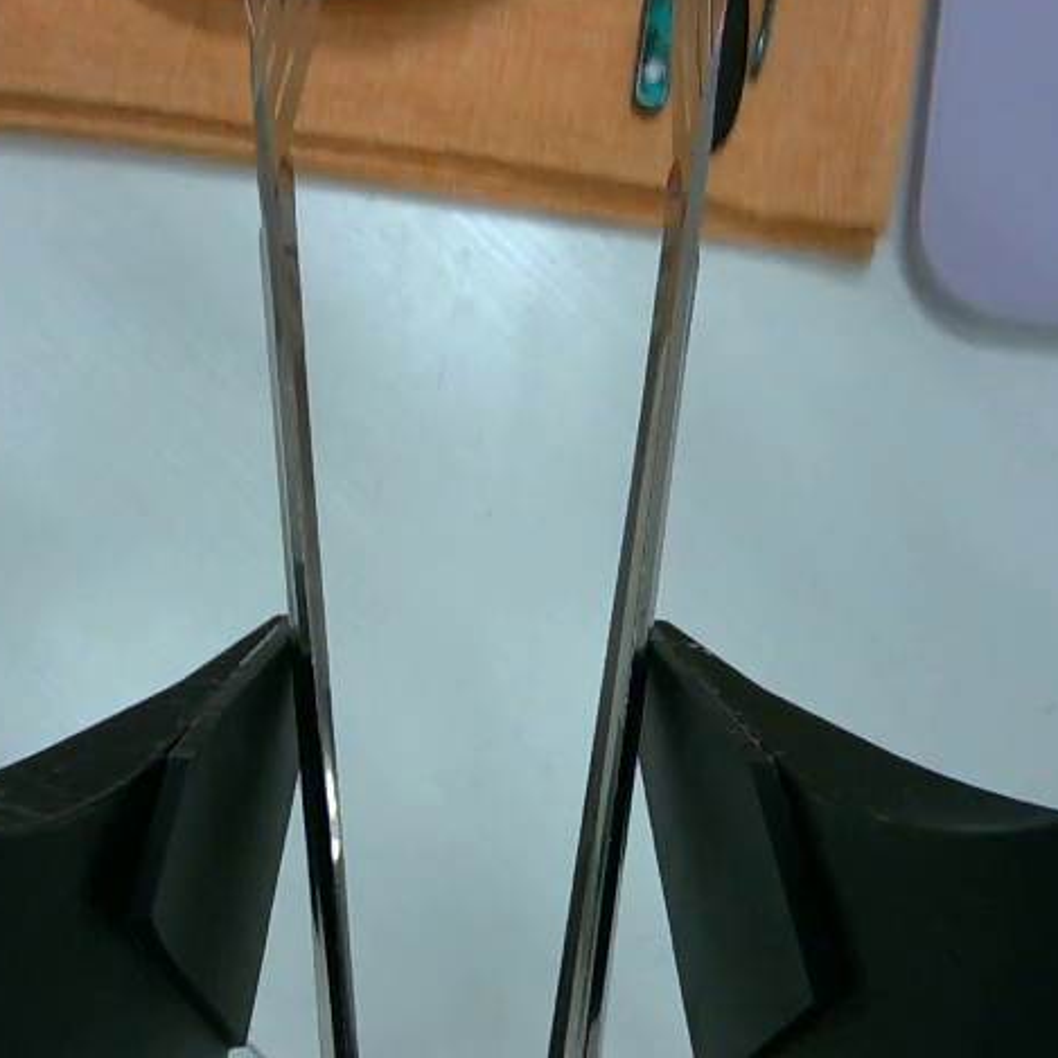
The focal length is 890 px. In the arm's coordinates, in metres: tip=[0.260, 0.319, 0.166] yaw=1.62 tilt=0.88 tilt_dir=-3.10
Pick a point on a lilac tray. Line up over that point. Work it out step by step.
Lilac tray: at (1056, 183)
Spot straight below the gripper: (470, 584)
Gap right in the picture ≈ 0.208 m
Gap up in the picture ≈ 0.140 m
Picture right, in the arm's axes = (cos(yaw), sin(yaw)) = (cos(1.62), sin(1.62)) = (-0.049, 0.999)
Picture up, in the arm's axes = (-sin(yaw), cos(yaw)) = (-0.999, -0.049)
Move = gap right * picture right + gap up * picture up = 0.208 * (-0.049, 0.999) + 0.140 * (-0.999, -0.049) = (-0.150, 0.201) m
Target = tip + move = (0.260, 0.319) + (-0.150, 0.201) = (0.110, 0.520) m
Distance to move = sqrt((-0.150)^2 + 0.201^2) = 0.251 m
Lined up to begin with (within 0.02 m)? 0.251 >= 0.02, so no
